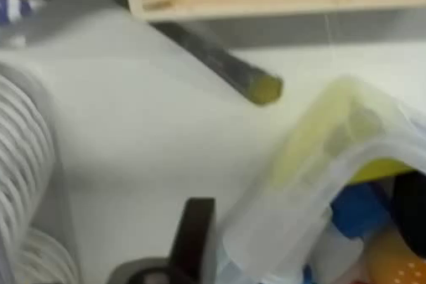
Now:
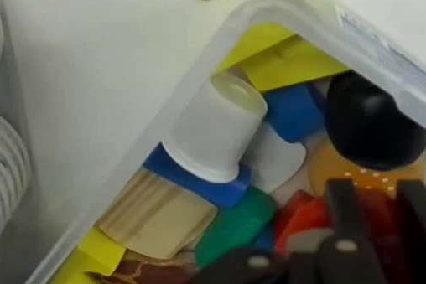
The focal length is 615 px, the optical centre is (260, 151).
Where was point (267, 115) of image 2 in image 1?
[332, 218]
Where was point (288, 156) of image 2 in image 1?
[347, 251]
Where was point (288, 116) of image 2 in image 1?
[350, 215]
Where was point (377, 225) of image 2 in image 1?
on the gripper
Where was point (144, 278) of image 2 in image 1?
out of view
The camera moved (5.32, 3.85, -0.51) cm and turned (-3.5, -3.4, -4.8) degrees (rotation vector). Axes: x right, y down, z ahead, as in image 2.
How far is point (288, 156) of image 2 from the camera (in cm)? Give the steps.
Same point in image 1: (347, 251)
Lens distortion: small
Corrected for the turn = (347, 251) rotated by (3.5, 3.4, 4.8) degrees = (376, 222)
Disparity in x = 376 - 288 = 88 px
Pixels from centre = 376 - 260 = 116 px
Depth = (focal length * move right - pixels from centre * move ahead) / disparity = (615 * 5.32 - 116 * (-0.51)) / 88 = (3271.8 - (-59.16)) / 88 = 3330.96 / 88 = 37.9 cm
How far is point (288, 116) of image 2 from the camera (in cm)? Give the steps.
Same point in image 1: (350, 215)
Lens distortion: small
Corrected for the turn = (350, 215) rotated by (3.5, 3.4, 4.8) degrees = (383, 187)
Disparity in x = 383 - 288 = 95 px
Pixels from centre = 383 - 260 = 123 px
Depth = (focal length * move right - pixels from centre * move ahead) / disparity = (615 * 5.32 - 123 * (-0.51)) / 95 = (3271.8 - (-62.73)) / 95 = 3334.53 / 95 = 35.1 cm
